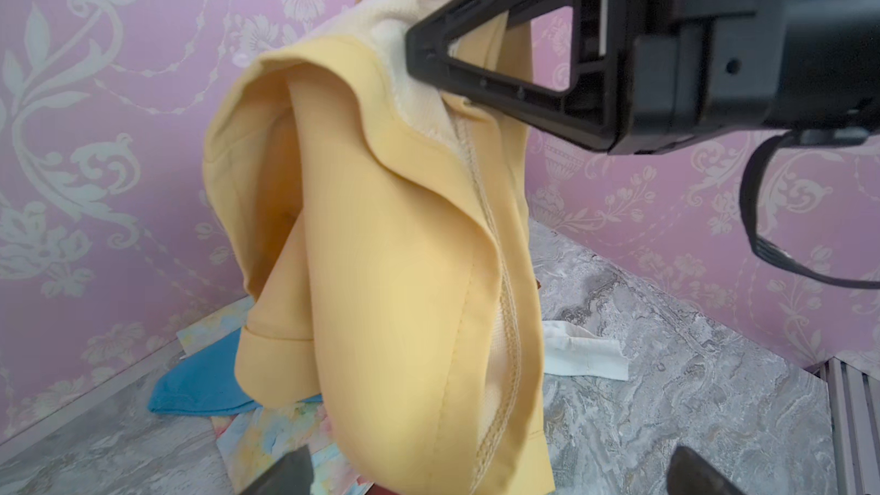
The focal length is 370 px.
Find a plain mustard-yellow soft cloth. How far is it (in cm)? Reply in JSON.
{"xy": [364, 174], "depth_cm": 11.9}
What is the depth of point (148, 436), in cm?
35.4
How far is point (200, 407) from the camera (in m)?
0.371
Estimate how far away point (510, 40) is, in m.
0.140
